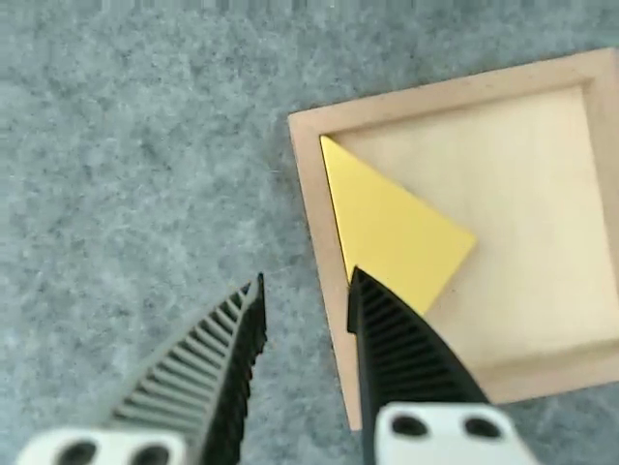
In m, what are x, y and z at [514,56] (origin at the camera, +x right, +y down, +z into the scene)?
(0.079, -0.067, 0.168)

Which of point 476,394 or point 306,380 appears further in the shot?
point 306,380

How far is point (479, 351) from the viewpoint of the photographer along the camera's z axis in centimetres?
17.0

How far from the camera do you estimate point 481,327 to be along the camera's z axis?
169 millimetres

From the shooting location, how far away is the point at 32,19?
6.64 inches

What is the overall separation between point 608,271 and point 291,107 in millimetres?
137

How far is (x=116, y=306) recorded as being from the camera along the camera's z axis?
0.171 m

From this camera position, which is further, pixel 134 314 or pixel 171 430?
pixel 134 314

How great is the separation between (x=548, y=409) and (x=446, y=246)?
7.8cm

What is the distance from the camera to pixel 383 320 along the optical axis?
0.353ft

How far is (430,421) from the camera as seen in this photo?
0.246 ft

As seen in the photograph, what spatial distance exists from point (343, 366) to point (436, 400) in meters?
0.088

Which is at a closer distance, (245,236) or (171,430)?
(171,430)

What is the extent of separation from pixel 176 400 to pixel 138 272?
98mm

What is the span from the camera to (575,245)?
16.8cm

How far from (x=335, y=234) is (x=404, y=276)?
0.098 ft

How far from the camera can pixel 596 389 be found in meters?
0.171

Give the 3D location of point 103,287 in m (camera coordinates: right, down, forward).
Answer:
(-0.080, 0.021, 0.171)

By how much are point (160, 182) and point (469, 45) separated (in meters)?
0.130

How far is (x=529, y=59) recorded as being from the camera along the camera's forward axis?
0.168 m

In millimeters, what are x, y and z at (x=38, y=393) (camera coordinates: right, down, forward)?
(-106, 63, 173)
